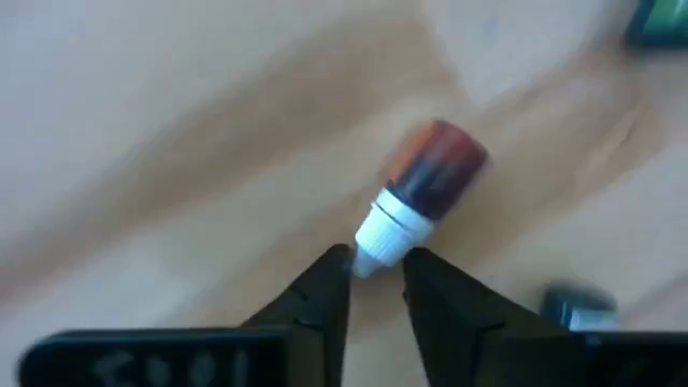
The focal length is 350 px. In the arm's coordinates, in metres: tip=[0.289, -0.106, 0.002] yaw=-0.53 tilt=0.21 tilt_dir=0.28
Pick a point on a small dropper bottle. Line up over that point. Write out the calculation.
Small dropper bottle: at (424, 184)
Where the gripper would land: (379, 257)
Offset right in the picture ≈ 0.009 m
Offset up in the picture ≈ 0.025 m
Picture right, in the arm's axes = (cos(yaw), sin(yaw)) = (cos(-0.53), sin(-0.53)) = (0.863, -0.506)
Picture up, in the arm's axes = (-sin(yaw), cos(yaw)) = (0.506, 0.863)
Move = offset right × picture right + offset up × picture up = 0.009 × (0.863, -0.506) + 0.025 × (0.506, 0.863) = (0.020, 0.017) m
Target = tip + move = (0.289, -0.106) + (0.020, 0.017) = (0.309, -0.089) m
Length of the move = √(0.020² + 0.017²) = 0.026 m
Already lined up (within 0.02 m)? 0.026 ≥ 0.02, so no
